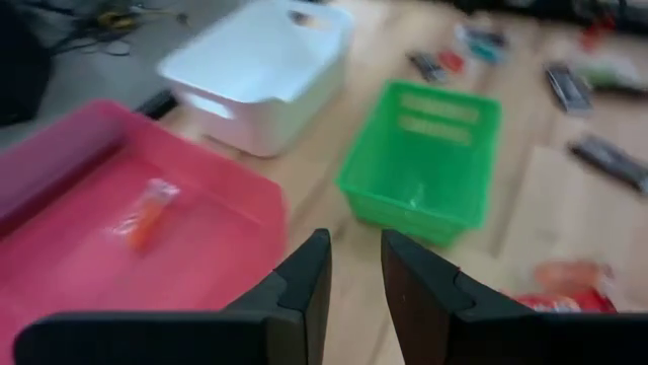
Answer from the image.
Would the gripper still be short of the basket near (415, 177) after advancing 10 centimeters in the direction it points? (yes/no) yes
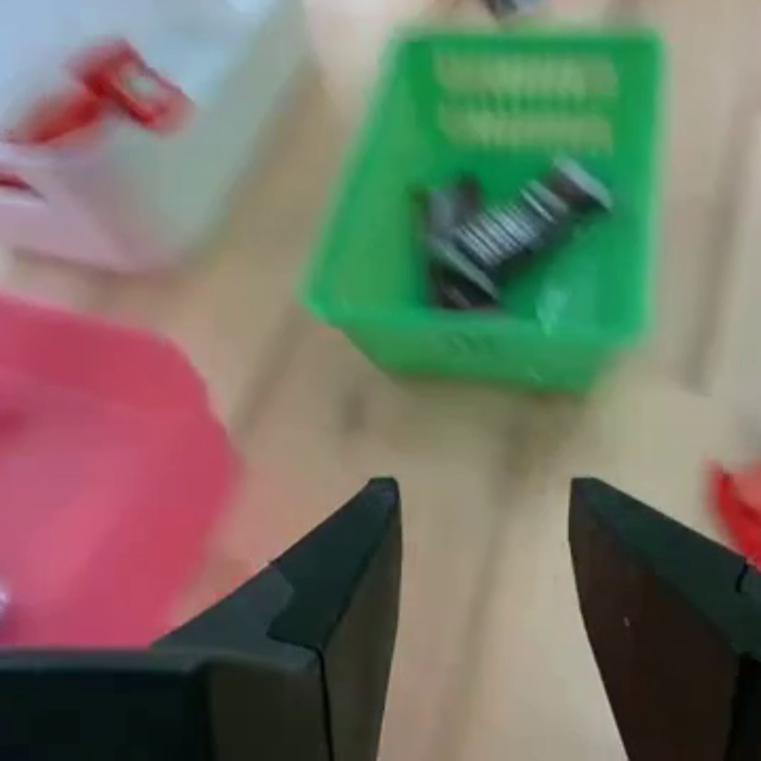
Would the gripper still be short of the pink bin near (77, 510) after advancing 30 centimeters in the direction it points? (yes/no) no
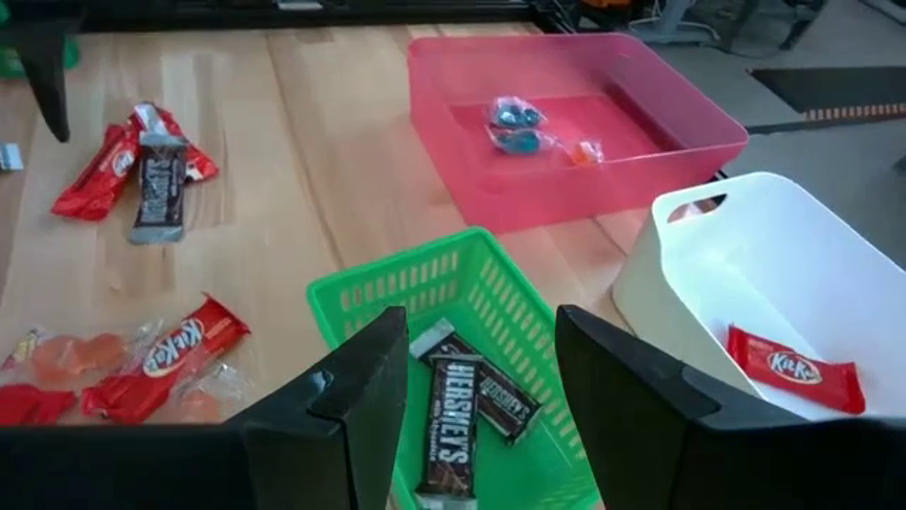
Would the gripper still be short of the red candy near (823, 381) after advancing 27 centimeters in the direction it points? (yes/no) no
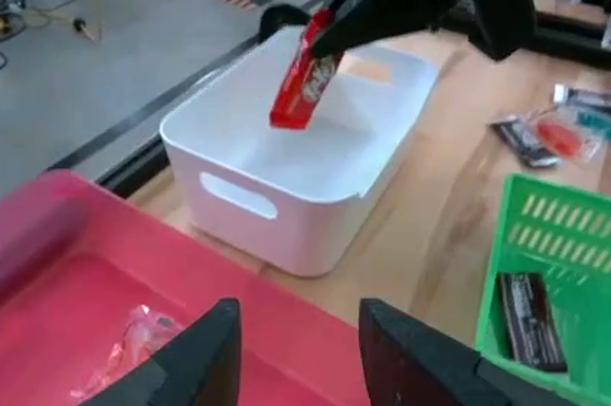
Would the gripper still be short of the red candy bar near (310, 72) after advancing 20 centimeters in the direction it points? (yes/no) yes
